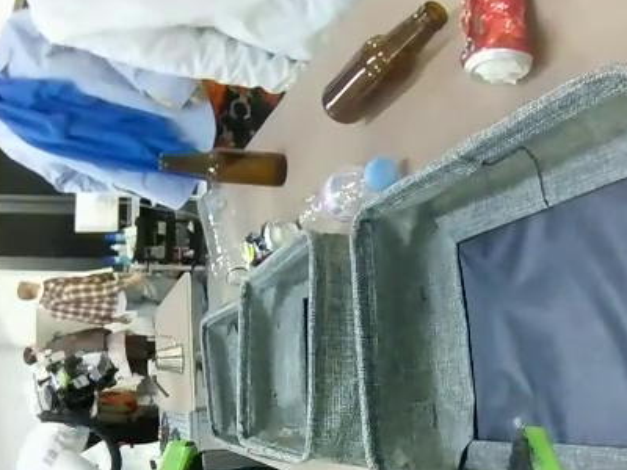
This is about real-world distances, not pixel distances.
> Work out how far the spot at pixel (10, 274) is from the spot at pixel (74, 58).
4.97 meters
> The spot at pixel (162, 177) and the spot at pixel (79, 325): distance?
4.40 meters
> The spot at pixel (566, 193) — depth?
0.34 meters
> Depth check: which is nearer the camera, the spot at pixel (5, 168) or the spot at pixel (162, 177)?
The spot at pixel (162, 177)
